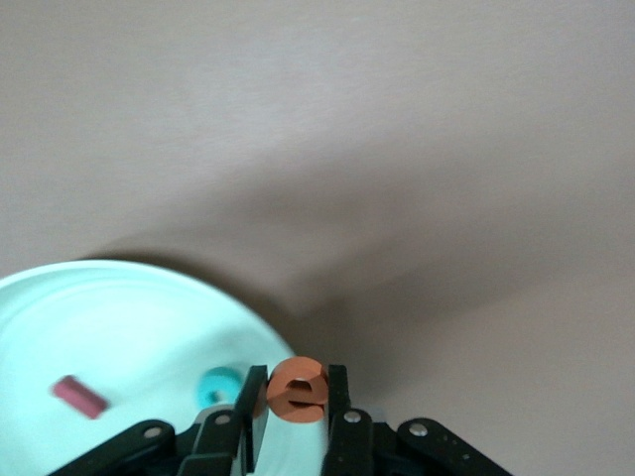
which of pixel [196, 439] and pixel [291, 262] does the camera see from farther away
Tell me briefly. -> When pixel [196, 439] and pixel [291, 262] are compared by camera distance, the farther is pixel [291, 262].
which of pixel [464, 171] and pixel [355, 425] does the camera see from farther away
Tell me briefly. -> When pixel [464, 171] and pixel [355, 425] are compared by camera distance, the farther is pixel [464, 171].
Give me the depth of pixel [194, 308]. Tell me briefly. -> Pixel [194, 308] lies at roughly 18.9 centimetres from the camera.
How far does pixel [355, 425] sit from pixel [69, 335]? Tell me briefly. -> The distance of pixel [69, 335] from pixel [355, 425] is about 16.0 centimetres.
